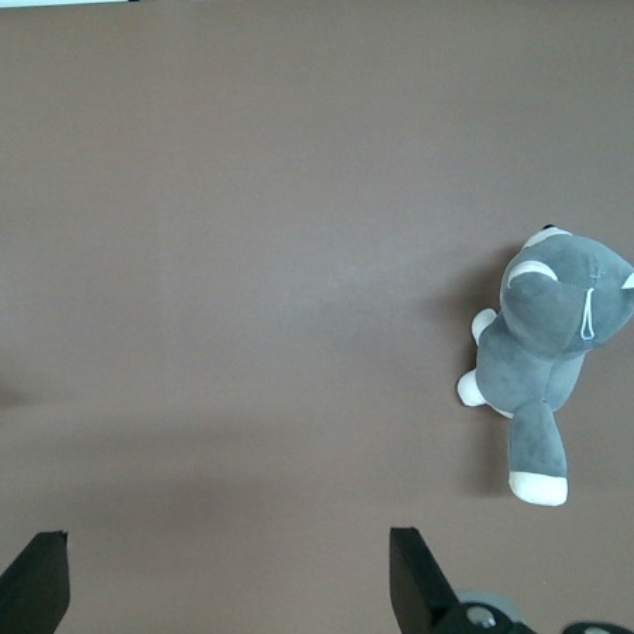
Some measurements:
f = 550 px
Tool tip moves 25 cm along its heading. Still short of the toy at (569,292) afterwards?
Answer:
Yes
Which way is the toy at (569,292) from the gripper, left or right?
Answer:
right
Along the gripper's own up/down axis, how far is the toy at (569,292) from the gripper's pointing line (centimeters)? Count up as positive.
Answer:
6.5
